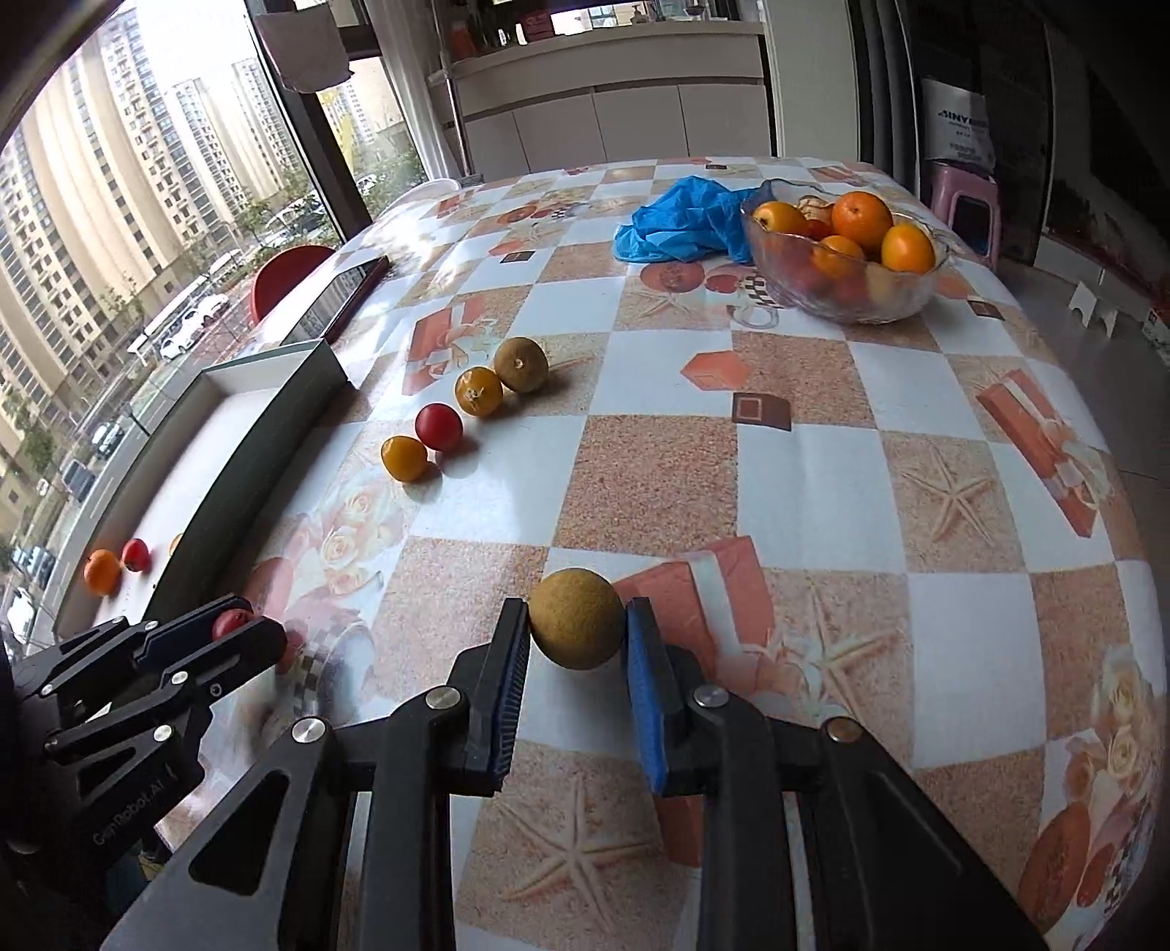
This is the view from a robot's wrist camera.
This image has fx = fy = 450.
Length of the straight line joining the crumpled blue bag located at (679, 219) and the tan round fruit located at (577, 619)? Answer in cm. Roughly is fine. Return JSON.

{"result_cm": 27}

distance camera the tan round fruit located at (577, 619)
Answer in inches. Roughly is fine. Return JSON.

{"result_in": 4}

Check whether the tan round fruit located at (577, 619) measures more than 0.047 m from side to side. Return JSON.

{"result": false}

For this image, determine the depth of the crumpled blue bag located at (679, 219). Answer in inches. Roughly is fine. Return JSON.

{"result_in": 10}

